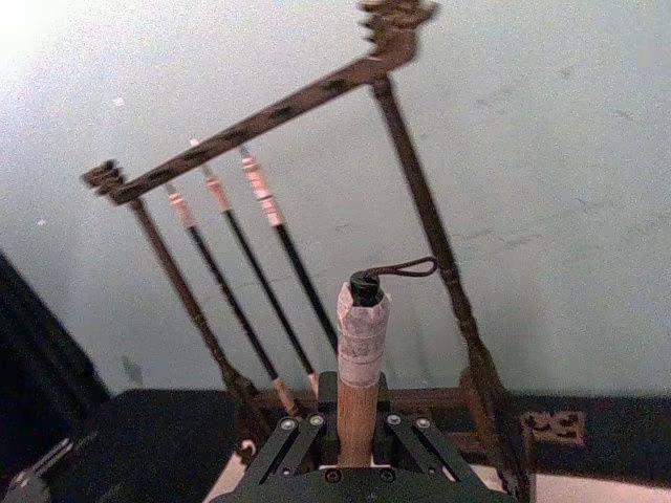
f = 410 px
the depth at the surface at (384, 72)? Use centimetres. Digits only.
22.4
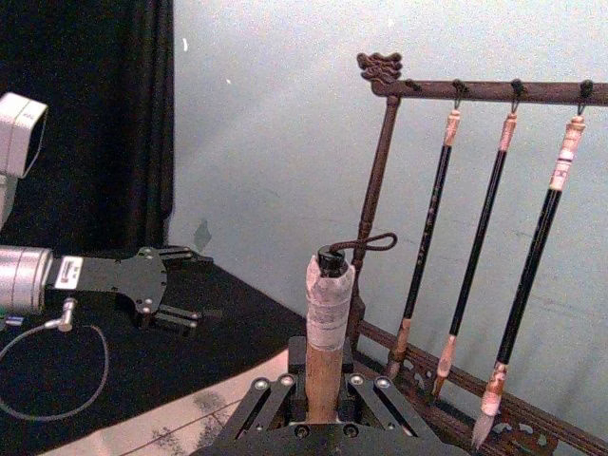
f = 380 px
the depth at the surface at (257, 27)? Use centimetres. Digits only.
66.1
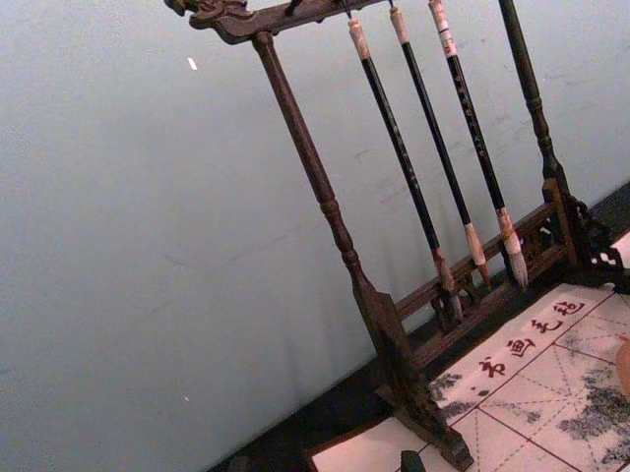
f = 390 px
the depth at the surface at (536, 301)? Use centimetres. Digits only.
29.8
